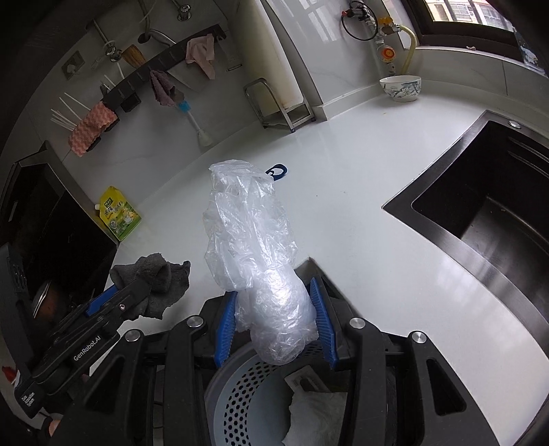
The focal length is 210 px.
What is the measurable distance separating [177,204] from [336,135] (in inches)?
17.03

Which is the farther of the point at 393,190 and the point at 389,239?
the point at 393,190

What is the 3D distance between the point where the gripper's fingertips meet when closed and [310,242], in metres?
0.104

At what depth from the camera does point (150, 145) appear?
1.836 ft

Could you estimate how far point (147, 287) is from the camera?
158mm

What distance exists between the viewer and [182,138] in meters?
0.592

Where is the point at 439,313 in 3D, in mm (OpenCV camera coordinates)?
(121, 59, 112)

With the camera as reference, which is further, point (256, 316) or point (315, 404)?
point (315, 404)

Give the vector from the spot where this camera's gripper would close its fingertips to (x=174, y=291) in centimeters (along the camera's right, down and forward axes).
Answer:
(-10.0, 2.0, 5.5)

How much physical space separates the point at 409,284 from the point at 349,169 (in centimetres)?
19.5

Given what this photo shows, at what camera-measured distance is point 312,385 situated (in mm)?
292

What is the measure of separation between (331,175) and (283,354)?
0.259 metres

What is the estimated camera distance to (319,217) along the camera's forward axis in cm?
24.3

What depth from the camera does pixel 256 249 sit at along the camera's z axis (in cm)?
10.8

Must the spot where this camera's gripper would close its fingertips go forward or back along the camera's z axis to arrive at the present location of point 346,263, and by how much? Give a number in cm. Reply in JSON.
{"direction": "forward", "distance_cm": 5.6}

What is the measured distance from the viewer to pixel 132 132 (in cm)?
51.0

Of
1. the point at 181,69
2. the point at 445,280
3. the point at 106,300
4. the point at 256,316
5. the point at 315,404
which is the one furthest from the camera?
the point at 181,69

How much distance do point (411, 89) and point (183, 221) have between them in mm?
613

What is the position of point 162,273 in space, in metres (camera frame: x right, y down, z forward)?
(-0.102, 0.035, 0.168)

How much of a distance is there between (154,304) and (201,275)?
103 mm

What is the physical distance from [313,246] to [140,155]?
65.6 centimetres

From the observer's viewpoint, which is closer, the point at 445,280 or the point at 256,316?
the point at 256,316

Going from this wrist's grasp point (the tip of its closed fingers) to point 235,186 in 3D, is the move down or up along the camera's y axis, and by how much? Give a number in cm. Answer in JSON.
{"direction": "up", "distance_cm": 6.4}

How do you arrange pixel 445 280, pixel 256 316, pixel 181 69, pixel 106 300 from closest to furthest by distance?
pixel 256 316
pixel 445 280
pixel 106 300
pixel 181 69

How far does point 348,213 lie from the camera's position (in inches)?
8.88

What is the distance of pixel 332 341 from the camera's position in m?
0.069

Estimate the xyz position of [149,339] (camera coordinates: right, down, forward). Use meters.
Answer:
(-0.052, 0.043, 0.067)
